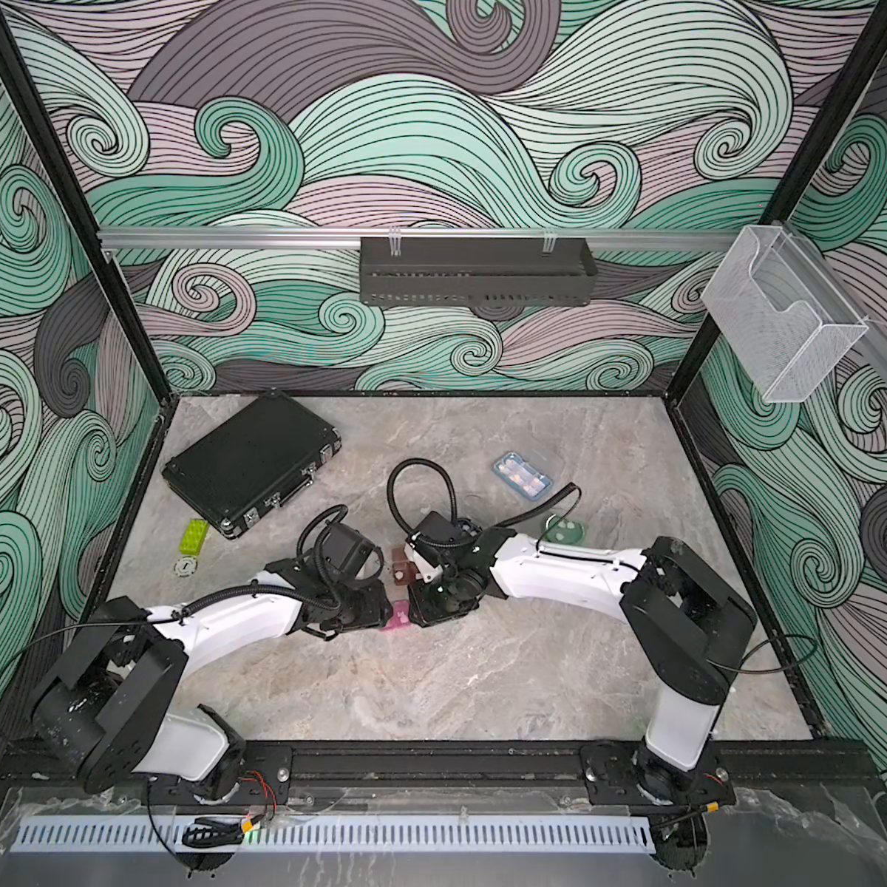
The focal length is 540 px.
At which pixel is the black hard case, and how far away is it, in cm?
(236, 472), 102.3 cm
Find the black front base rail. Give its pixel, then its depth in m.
(763, 772), 0.764 m
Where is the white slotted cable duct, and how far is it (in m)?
(143, 835), 0.707 m
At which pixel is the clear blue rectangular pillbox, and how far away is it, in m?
(528, 479), 1.079 m
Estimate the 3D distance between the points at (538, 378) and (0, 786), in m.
1.190
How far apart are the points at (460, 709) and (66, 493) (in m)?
0.744
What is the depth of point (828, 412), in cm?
84.6
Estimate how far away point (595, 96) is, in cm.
82.0
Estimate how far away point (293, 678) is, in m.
0.840
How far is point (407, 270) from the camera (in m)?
0.971
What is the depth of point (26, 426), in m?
0.820
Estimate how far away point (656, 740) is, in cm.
62.9
